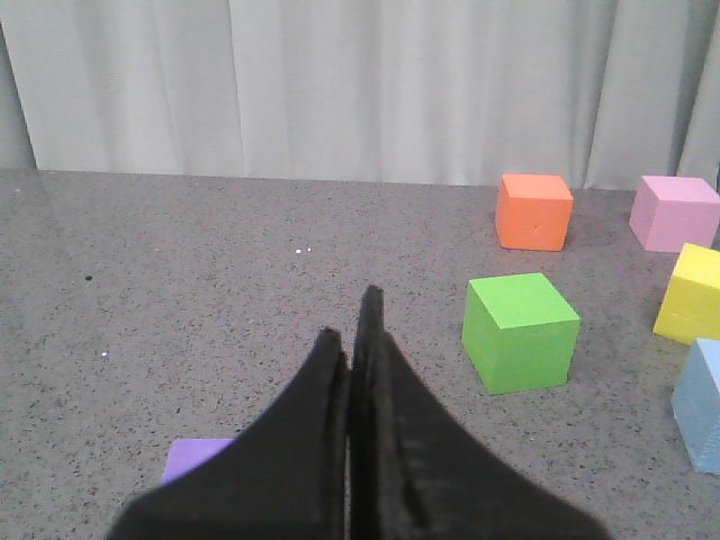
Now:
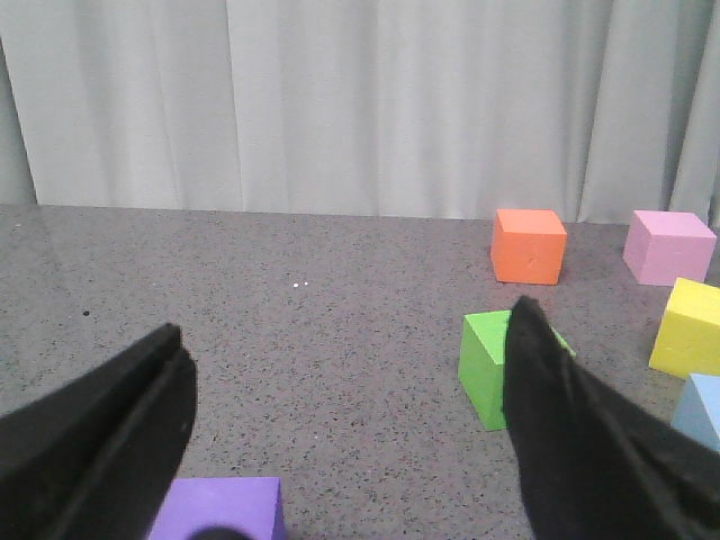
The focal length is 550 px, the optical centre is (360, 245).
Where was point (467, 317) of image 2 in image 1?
[472, 283]
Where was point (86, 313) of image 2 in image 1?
[88, 278]
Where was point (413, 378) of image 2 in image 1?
[416, 343]
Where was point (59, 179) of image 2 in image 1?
[58, 144]
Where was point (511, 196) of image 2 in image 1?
[517, 162]
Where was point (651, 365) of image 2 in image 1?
[656, 331]
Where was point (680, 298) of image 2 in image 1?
[687, 264]
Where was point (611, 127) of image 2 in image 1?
[621, 90]
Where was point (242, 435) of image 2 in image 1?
[246, 398]
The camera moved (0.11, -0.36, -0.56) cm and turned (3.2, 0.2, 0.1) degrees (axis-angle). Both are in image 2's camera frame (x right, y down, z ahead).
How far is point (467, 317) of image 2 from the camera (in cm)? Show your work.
Match in image 1: (472, 283)
Lens distortion: small
Without the rotation = (472, 283) rotated by (-3.2, -0.2, -0.1) degrees = (471, 314)
Shift in x = 471 - 467 = 4 px, too small to triangulate
Depth by eye ≈ 42.6 cm
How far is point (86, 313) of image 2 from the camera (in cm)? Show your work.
Match in image 1: (88, 278)
Lens distortion: small
Without the rotation = (88, 278) rotated by (-3.2, -0.2, -0.1) degrees = (84, 310)
Shift in y = 310 - 313 = -3 px, too small to triangulate
Depth by eye ≈ 53.8 cm
